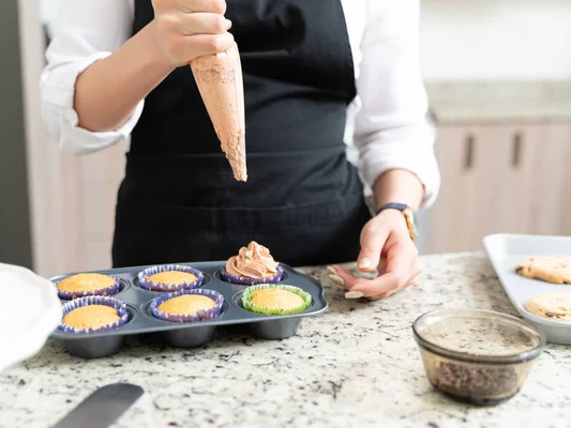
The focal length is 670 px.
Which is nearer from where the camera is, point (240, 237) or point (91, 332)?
point (91, 332)

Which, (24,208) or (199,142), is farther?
(24,208)

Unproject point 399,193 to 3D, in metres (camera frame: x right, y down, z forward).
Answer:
(0.20, -0.04, 1.18)

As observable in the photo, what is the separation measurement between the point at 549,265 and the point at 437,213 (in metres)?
1.73

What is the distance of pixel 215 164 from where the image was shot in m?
1.14

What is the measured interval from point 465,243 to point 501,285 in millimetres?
1812

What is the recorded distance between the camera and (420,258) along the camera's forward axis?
1.17 meters

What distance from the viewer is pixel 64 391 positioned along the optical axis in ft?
2.21

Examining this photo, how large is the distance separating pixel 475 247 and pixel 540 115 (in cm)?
59

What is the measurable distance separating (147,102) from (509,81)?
2404mm

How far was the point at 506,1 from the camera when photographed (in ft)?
10.1

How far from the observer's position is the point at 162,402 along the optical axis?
25.7 inches

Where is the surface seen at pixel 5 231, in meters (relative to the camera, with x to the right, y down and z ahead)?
(-1.11, 0.07, 2.65)

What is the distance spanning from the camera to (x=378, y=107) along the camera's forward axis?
1.30 m

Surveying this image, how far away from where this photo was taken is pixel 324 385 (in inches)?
27.3

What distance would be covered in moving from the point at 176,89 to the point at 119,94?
17cm

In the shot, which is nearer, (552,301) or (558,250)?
(552,301)

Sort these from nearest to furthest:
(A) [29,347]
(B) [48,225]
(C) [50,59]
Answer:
(A) [29,347]
(C) [50,59]
(B) [48,225]

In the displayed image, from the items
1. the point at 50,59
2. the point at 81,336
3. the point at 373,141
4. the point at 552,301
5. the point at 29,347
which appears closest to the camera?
the point at 29,347

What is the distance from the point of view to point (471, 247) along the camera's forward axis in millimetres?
2797

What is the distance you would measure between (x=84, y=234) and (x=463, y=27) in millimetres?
1920

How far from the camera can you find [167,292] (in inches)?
34.3

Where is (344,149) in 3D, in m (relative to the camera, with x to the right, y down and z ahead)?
(0.11, -0.12, 1.29)
